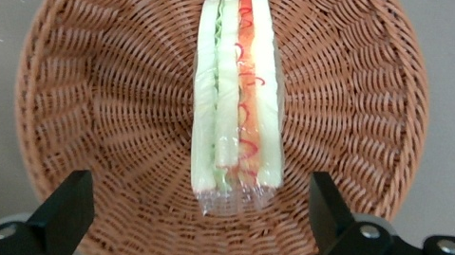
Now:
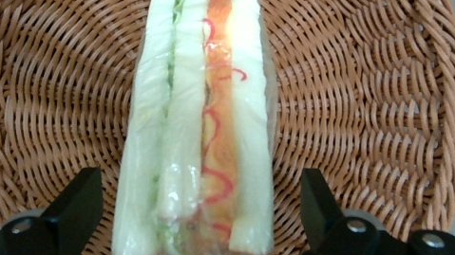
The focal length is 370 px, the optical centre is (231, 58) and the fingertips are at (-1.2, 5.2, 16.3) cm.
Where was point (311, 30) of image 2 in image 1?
[313, 41]
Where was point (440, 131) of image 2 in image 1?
[405, 114]
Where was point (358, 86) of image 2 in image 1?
[350, 81]
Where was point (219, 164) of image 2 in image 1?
[249, 136]
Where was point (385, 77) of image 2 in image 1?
[368, 74]
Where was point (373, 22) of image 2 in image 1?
[358, 35]
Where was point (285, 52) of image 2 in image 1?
[294, 58]
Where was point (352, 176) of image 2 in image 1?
[347, 148]
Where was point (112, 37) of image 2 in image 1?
[169, 51]
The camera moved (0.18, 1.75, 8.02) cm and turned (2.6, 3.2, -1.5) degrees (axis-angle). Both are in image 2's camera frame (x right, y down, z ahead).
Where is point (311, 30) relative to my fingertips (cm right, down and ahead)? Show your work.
In image 1: (313, 41)
Lens distortion: small
Without the rotation = (313, 41) rotated by (-2.6, -3.2, 1.5) degrees = (292, 60)
Parallax in y = 60 - 30 = 30 px
Pixels from centre = 60 - 58 = 2 px
Depth = (focal length * move down - pixels from centre * move ahead) / parallax = (370 * 1.75 - 2 * 8.02) / 30 = (647.5 - 16.04) / 30 = 631.46 / 30 = 21.0 cm
Right of the camera = (x - centre x) * depth / focal length = (311 - 231) * 21.0 / 370 = 4.5 cm
Down from the camera = (y - centre y) * depth / focal length = (30 - 58) * 21.0 / 370 = -1.6 cm
Offset = (right, down, depth) - fingertips = (4.5, -1.6, 21.0) - (-1.2, 5.2, 16.3) = (5.7, -6.8, 4.7) cm
Is that point where the fingertips would close? no
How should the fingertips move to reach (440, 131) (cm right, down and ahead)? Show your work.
In image 1: (405, 114)
Lens distortion: small
Without the rotation = (405, 114) rotated by (-2.6, -3.2, 1.5) degrees = (380, 134)
Parallax in x = 380 - 440 = -60 px
Pixels from centre = 380 - 231 = 149 px
Depth = (focal length * move right - pixels from centre * move ahead) / parallax = (370 * 0.18 - 149 * 8.02) / (-60) = (66.6 - 1194.98) / (-60) = -1128.38 / (-60) = 18.8 cm
Right of the camera = (x - centre x) * depth / focal length = (440 - 231) * 18.8 / 370 = 10.6 cm
Down from the camera = (y - centre y) * depth / focal length = (131 - 58) * 18.8 / 370 = 3.7 cm
Offset = (right, down, depth) - fingertips = (10.6, 3.7, 18.8) - (-1.2, 5.2, 16.3) = (11.8, -1.5, 2.5) cm
Is that point where the fingertips would close? no
